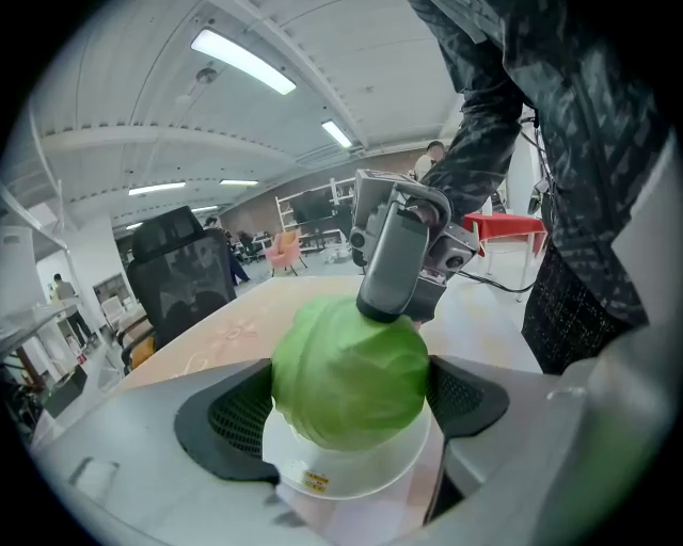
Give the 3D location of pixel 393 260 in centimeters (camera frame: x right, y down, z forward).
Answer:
(2.8, -0.9, 8.8)

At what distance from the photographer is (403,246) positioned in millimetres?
90

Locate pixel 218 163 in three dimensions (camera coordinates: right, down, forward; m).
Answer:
(-2.973, -2.655, 2.740)

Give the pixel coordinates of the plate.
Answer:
(352, 475)

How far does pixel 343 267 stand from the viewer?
129.54 inches

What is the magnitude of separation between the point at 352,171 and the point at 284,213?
2.394 meters

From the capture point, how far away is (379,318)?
0.082 m

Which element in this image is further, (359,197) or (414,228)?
(359,197)

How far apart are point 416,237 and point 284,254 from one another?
3.328 metres

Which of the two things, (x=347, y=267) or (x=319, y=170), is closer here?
(x=347, y=267)

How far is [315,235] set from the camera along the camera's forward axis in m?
4.724

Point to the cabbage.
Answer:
[350,373]

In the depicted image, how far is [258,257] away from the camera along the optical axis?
516.4 cm

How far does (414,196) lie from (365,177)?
1.90 inches

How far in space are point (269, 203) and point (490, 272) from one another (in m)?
5.827

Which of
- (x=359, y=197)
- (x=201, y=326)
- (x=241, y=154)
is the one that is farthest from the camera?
(x=241, y=154)

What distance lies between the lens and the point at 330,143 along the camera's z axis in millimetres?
3356

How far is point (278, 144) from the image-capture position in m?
2.921

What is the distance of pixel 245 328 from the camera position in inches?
10.23
